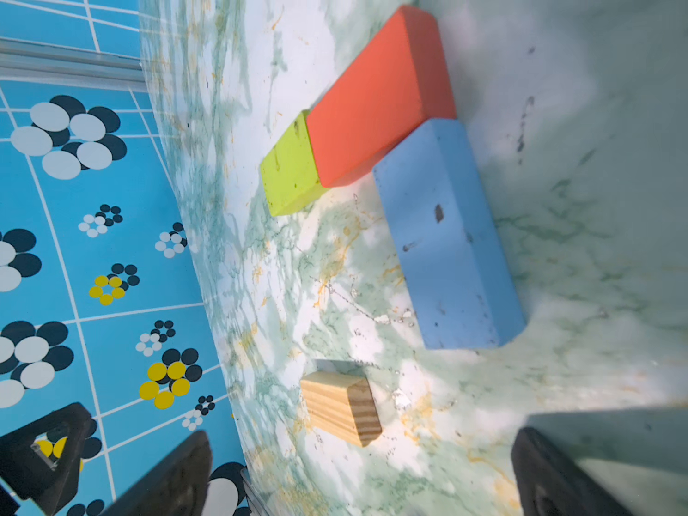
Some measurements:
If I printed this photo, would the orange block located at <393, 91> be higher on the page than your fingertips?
Yes.

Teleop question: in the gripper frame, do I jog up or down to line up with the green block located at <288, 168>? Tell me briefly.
It's up in the gripper's frame.

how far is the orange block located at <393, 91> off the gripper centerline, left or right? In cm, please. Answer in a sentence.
Relative to the jaws, the side-to-side position of the orange block located at <393, 91> is 1.1 cm to the right.

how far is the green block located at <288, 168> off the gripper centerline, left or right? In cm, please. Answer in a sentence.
Relative to the jaws, the side-to-side position of the green block located at <288, 168> is 3.4 cm to the left.

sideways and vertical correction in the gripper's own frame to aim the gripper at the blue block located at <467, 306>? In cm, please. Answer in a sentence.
The gripper should go 3.1 cm to the right and 4.1 cm up.

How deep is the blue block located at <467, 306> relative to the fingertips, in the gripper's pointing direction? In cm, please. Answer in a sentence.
Only counting the approach direction, the blue block located at <467, 306> is forward of the fingertip plane by 1.1 cm.

